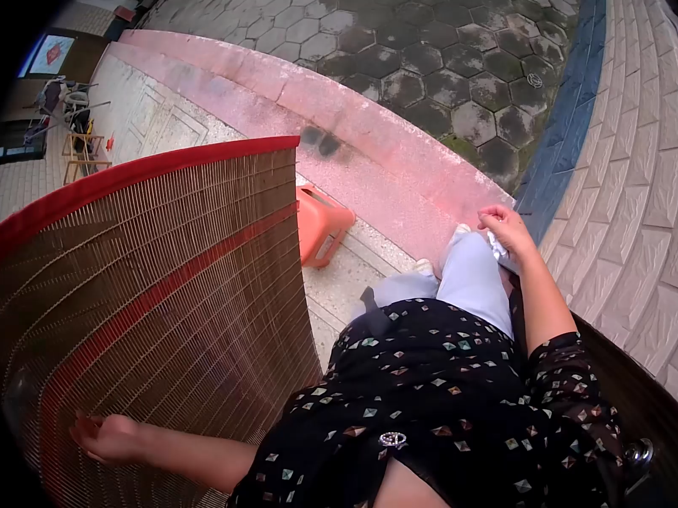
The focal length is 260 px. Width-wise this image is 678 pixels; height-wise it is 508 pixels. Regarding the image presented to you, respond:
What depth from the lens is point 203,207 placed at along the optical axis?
1.313 feet

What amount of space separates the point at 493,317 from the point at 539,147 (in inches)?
48.33

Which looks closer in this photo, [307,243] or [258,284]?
[258,284]

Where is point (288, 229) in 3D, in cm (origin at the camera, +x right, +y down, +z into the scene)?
(-13.5, -6.7, 69.2)

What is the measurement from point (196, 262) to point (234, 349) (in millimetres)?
223

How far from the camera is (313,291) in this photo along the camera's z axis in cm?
129.1

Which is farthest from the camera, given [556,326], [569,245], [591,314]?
[569,245]

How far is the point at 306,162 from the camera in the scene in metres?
1.226

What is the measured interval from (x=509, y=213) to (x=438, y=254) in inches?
30.27

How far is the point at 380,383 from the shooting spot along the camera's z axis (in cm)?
20.7

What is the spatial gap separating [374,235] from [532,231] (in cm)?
68.6

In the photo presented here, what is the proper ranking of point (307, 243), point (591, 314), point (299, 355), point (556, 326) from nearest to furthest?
point (556, 326) < point (591, 314) < point (299, 355) < point (307, 243)

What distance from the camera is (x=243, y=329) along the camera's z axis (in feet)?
1.800

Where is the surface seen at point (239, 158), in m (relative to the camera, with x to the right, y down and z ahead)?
(-0.198, -0.186, 0.461)

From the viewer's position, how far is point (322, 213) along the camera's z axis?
95.0 cm

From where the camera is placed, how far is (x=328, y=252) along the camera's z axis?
45.72 inches

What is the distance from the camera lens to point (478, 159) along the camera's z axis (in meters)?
1.225

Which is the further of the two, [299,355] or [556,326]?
[299,355]

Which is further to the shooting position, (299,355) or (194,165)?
(299,355)

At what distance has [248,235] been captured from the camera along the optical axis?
21.04 inches

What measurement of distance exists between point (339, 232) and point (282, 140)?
594 mm

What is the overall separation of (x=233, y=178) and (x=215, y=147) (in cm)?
8.1

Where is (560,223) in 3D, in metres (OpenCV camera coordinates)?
(0.696, -0.108, 0.602)
